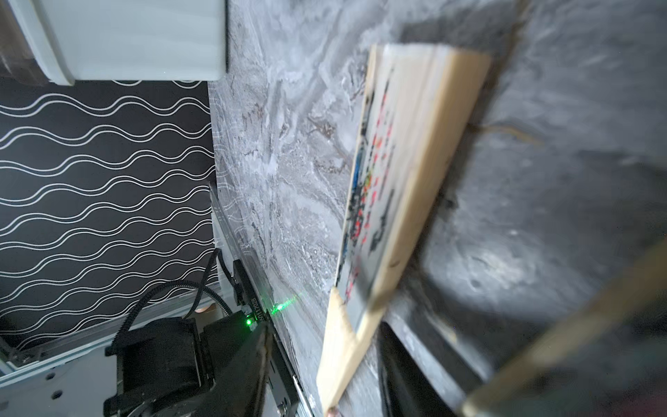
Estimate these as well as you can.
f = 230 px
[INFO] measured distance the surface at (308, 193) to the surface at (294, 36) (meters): 0.083
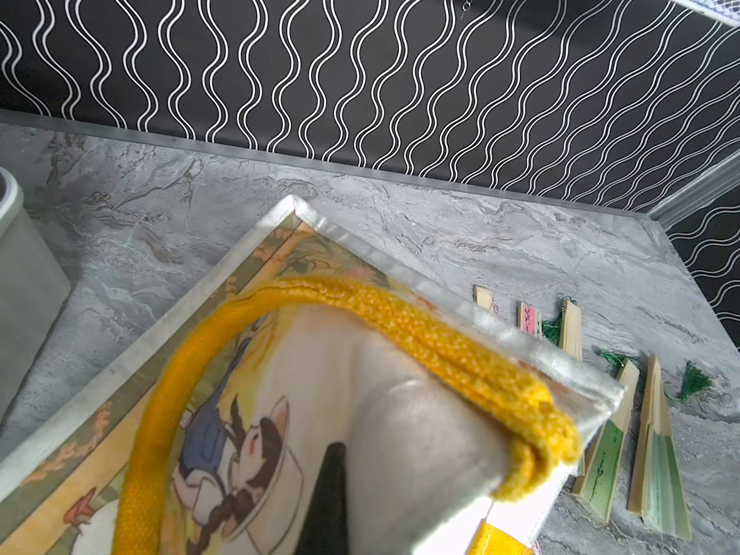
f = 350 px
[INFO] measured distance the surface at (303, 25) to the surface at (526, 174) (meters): 0.427
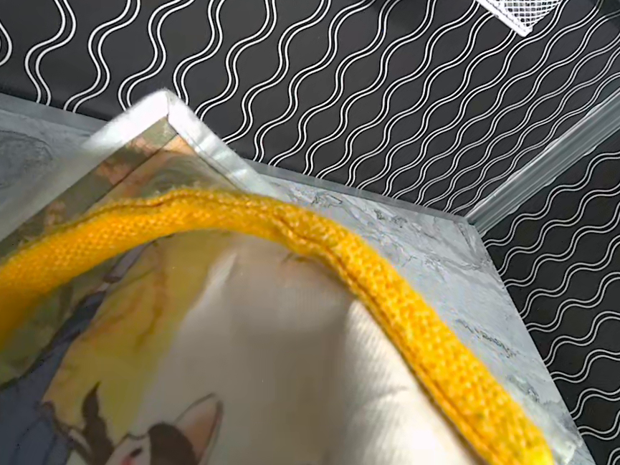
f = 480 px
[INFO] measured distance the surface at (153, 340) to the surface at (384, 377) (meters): 0.087
